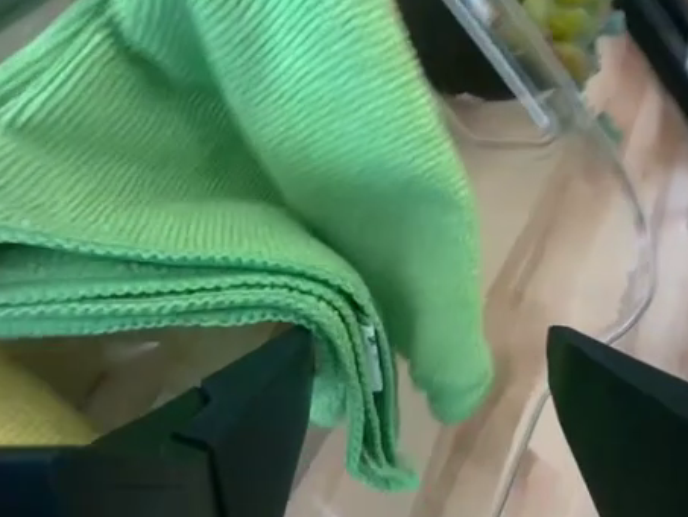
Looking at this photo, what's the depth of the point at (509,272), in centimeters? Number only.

25.5

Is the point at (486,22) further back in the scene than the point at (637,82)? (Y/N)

N

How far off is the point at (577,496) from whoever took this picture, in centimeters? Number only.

25.4

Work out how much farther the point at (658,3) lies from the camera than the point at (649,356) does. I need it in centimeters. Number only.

5.1

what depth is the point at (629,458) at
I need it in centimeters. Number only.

7.2

